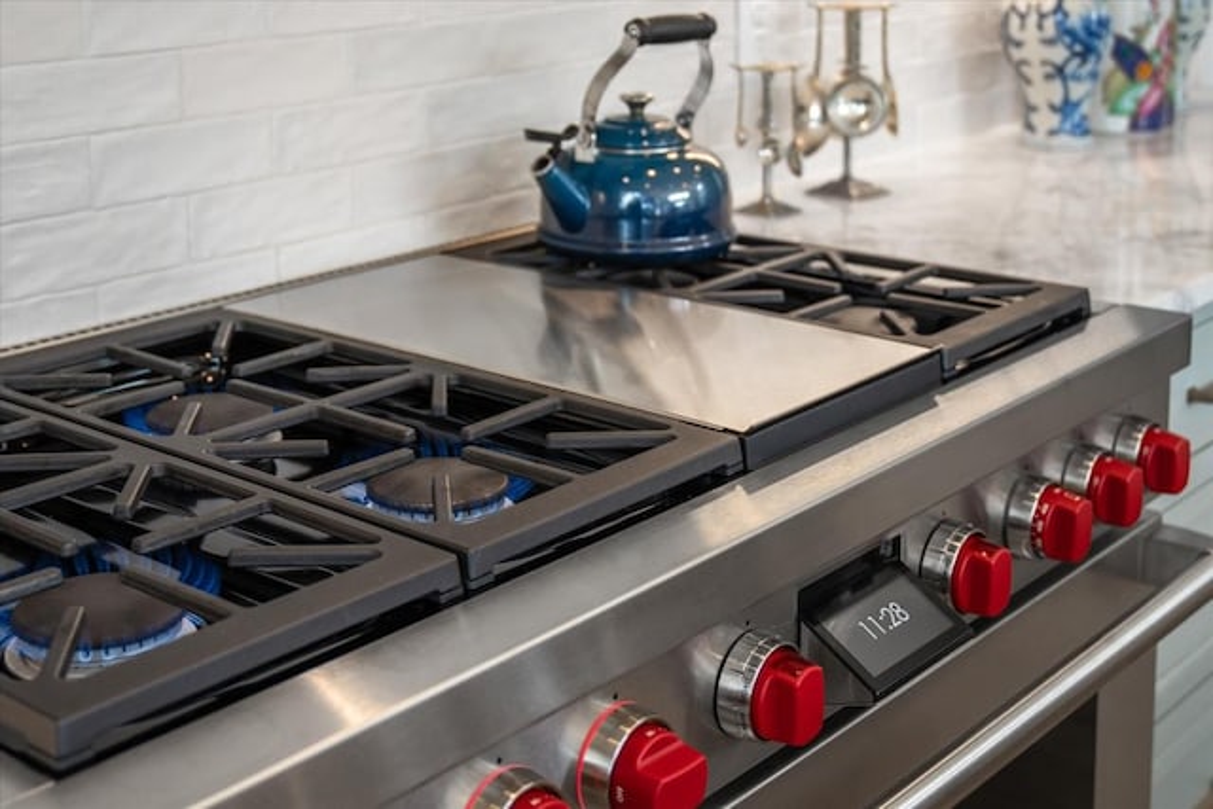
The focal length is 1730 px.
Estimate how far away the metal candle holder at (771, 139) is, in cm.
222.3
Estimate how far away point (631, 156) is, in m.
1.708
